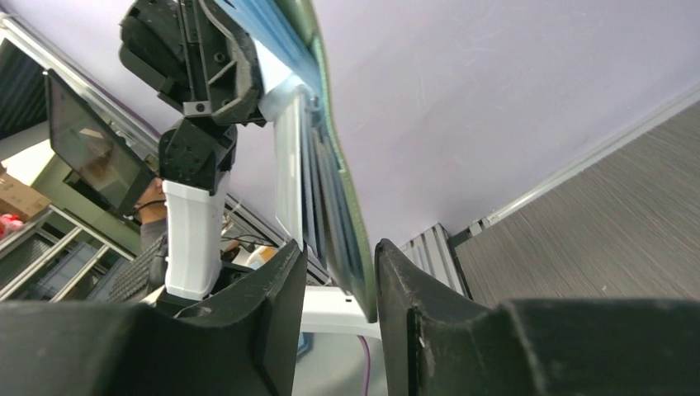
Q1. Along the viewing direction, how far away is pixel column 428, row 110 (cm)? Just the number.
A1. 65.6

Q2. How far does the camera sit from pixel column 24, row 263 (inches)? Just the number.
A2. 128.2

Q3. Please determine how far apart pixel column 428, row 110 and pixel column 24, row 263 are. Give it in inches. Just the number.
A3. 162.4

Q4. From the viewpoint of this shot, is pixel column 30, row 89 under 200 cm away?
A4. No

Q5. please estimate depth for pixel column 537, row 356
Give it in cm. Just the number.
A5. 3.1

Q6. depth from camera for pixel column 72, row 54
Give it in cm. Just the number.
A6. 61.6

